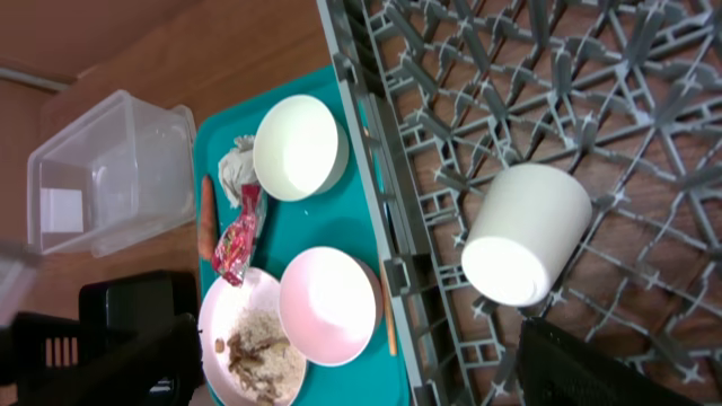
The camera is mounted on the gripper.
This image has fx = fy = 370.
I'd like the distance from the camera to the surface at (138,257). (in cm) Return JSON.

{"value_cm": 62.6}

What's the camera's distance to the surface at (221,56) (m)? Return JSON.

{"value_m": 0.556}

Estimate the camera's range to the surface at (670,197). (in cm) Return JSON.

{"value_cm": 27.0}

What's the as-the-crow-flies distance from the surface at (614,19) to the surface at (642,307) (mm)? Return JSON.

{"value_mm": 229}

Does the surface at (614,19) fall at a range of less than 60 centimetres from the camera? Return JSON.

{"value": true}

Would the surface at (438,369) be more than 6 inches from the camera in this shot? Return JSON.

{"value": true}

